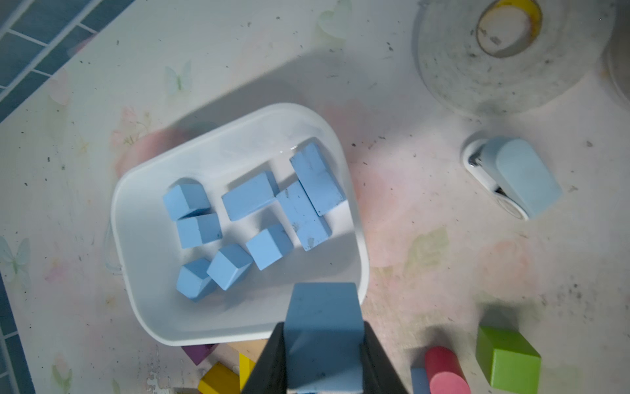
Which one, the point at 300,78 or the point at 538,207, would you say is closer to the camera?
the point at 538,207

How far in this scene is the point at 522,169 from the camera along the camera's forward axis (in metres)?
0.144

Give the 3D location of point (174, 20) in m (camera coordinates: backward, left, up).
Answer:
(-0.271, 0.177, 0.210)

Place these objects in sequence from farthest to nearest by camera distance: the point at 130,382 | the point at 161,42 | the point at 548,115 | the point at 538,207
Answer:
the point at 130,382 → the point at 161,42 → the point at 548,115 → the point at 538,207

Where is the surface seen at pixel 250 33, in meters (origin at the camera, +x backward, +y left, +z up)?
(-0.242, 0.074, 0.173)

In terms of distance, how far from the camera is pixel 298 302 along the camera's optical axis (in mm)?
95

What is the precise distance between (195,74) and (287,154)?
0.154m

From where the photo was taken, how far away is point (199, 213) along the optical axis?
0.878 ft

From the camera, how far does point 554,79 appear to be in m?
0.164

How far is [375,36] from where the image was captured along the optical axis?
0.204m

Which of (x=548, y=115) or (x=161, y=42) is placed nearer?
(x=548, y=115)

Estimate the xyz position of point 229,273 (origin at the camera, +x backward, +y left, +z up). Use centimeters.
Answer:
(-23.1, 9.2, -6.8)

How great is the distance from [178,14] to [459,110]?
1.088 feet

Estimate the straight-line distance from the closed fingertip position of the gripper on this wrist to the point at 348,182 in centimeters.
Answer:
9.1

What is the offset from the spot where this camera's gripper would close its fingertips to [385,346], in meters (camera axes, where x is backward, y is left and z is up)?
(-0.126, -0.066, -0.082)

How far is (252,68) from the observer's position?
9.56 inches

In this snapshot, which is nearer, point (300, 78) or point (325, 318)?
point (325, 318)

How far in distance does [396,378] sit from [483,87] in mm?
206

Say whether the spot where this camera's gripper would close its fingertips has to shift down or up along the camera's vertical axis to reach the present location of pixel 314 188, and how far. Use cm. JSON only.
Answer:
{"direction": "up", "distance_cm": 6.5}

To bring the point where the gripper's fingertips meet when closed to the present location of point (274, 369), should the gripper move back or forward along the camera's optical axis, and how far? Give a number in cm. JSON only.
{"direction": "back", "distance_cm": 2.6}

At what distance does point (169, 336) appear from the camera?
220 millimetres

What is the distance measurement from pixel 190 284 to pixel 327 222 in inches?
6.60

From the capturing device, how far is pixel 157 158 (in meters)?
0.203

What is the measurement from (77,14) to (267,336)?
0.463m

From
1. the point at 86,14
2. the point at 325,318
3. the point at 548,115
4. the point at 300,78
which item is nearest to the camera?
the point at 325,318

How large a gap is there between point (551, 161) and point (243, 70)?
0.296 meters

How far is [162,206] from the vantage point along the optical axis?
10.24 inches
